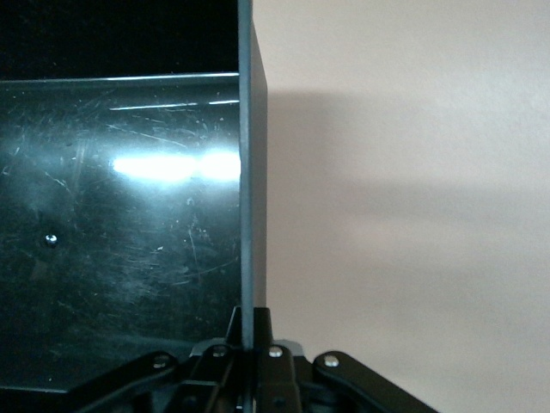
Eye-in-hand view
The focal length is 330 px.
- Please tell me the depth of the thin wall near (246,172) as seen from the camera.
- 11.2cm
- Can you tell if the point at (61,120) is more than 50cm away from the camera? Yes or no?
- no
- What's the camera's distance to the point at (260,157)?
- 14.5cm
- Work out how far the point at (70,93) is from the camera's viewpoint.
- 22.7cm
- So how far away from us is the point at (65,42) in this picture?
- 17.6cm
